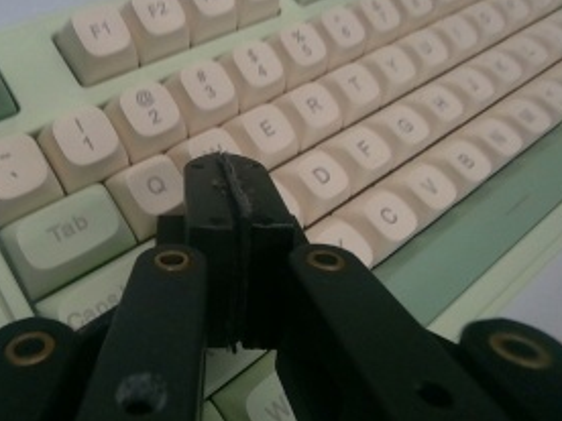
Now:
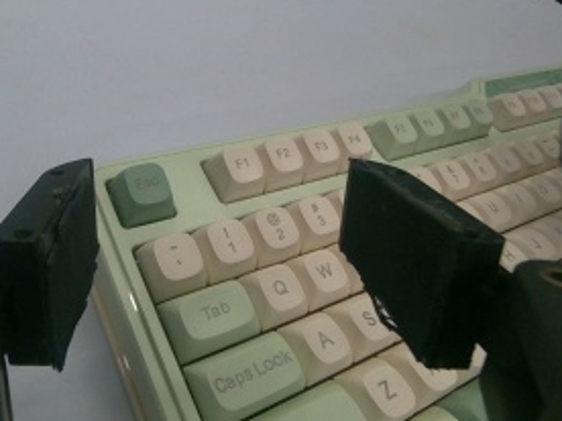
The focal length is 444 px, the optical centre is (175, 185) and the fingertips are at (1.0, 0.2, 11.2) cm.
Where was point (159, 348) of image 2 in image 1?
[3, 290]
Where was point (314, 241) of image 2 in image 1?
[203, 118]
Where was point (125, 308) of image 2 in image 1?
out of view
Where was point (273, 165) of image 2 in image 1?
[145, 28]
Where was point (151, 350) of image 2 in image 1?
out of view
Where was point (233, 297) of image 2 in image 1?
[91, 208]
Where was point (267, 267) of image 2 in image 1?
[143, 160]
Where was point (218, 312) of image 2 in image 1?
[72, 230]
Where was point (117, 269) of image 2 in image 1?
out of view
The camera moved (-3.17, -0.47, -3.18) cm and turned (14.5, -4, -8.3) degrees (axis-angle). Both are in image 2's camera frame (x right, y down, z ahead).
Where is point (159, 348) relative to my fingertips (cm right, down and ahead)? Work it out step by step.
In image 1: (3, 290)
Lens distortion: small
Without the rotation = (3, 290) rotated by (-14.5, 4, 8.3) degrees = (2, 387)
Shift in x = 2 − 159 = -157 px
Pixels from centre = 2 − 175 = -173 px
Depth = (focal length × move right − pixels from centre × move ahead) ÷ shift = (444 × (-3.17) − (-173) × (-3.18)) ÷ (-157) = (-1407.48 − 550.14) ÷ (-157) = -1957.62 ÷ (-157) = 12.5 cm
Right of the camera = (x − centre x) × depth ÷ focal length = (159 − 175) × 12.5 ÷ 444 = -0.5 cm
Down from the camera = (y − centre y) × depth ÷ focal length = (348 − 185) × 12.5 ÷ 444 = 4.6 cm
From the fingertips = (right, down, depth) − fingertips = (-0.5, 4.6, 12.5) − (1.0, 0.2, 11.2) = (-1.5, 4.4, 1.3) cm
Is that point where the fingertips would close? no
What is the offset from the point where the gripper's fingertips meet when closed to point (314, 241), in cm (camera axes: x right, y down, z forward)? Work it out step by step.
In image 1: (203, 118)
Lens distortion: small
Without the rotation = (203, 118) rotated by (-14.5, 4, 8.3) degrees = (235, 238)
Shift in x = 235 − 314 = -79 px
Pixels from centre = 235 − 175 = 60 px
Depth = (focal length × move right − pixels from centre × move ahead) ÷ shift = (444 × (-3.17) − 60 × (-3.18)) ÷ (-79) = (-1407.48 − (-190.8)) ÷ (-79) = -1216.68 ÷ (-79) = 15.4 cm
Right of the camera = (x − centre x) × depth ÷ focal length = (314 − 175) × 15.4 ÷ 444 = 4.8 cm
Down from the camera = (y − centre y) × depth ÷ focal length = (241 − 185) × 15.4 ÷ 444 = 1.9 cm
From the fingertips = (right, down, depth) − fingertips = (4.8, 1.9, 15.4) − (1.0, 0.2, 11.2) = (3.8, 1.7, 4.2) cm
Is that point where the fingertips would close? no
